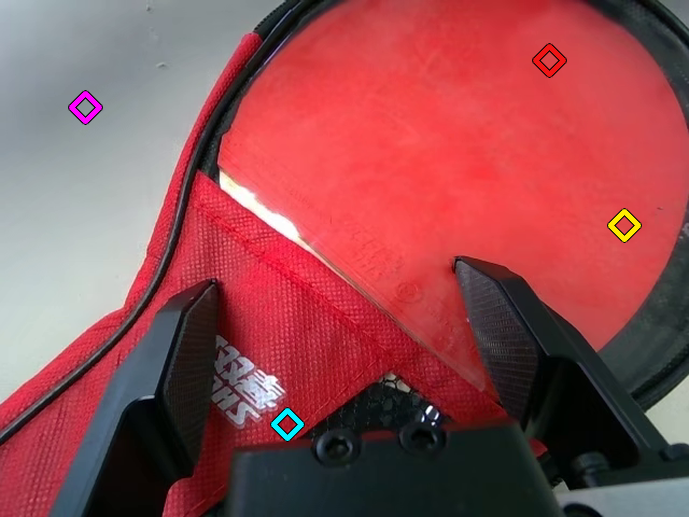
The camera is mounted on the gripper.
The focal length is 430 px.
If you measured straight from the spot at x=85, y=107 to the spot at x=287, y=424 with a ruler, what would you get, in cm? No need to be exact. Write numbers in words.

sixteen centimetres

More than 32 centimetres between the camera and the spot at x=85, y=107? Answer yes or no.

no

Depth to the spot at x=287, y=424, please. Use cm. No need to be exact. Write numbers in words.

thirteen centimetres

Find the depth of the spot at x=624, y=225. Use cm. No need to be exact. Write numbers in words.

sixteen centimetres

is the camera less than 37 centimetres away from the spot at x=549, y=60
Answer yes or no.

yes

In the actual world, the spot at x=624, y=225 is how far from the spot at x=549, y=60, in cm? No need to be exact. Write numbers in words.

seven centimetres

